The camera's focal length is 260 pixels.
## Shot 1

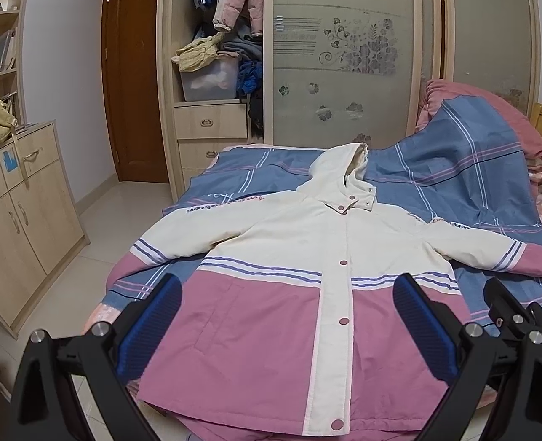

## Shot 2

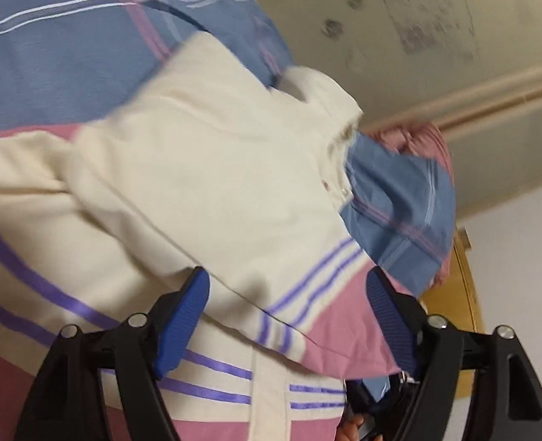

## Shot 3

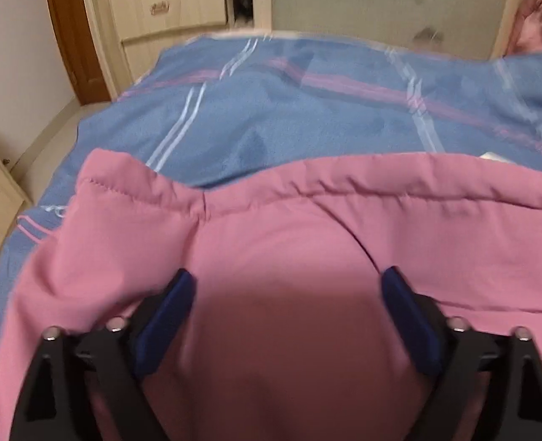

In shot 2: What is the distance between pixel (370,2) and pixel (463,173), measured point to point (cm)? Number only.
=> 114.9
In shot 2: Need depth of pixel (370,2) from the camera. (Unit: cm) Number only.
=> 63.7
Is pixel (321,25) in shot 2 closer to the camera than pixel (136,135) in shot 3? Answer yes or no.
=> No
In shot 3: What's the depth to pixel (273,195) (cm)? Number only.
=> 16.4
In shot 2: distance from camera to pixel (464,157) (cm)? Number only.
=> 115.4
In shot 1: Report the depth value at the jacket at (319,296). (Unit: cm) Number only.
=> 42.8
